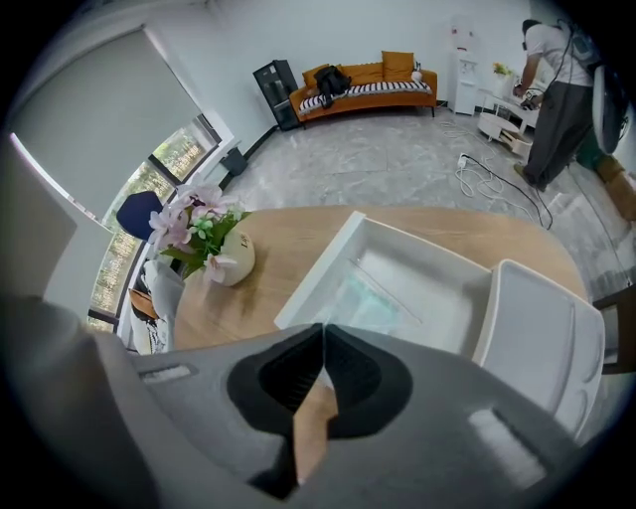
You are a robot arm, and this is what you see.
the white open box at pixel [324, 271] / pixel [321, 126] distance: 233.7 cm.
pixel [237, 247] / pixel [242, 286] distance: 8.4 cm.
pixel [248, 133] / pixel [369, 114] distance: 181.3 cm.
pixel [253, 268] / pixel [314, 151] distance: 153.4 cm.
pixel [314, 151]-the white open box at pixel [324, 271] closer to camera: The white open box at pixel [324, 271].
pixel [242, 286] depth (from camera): 28.5 cm.
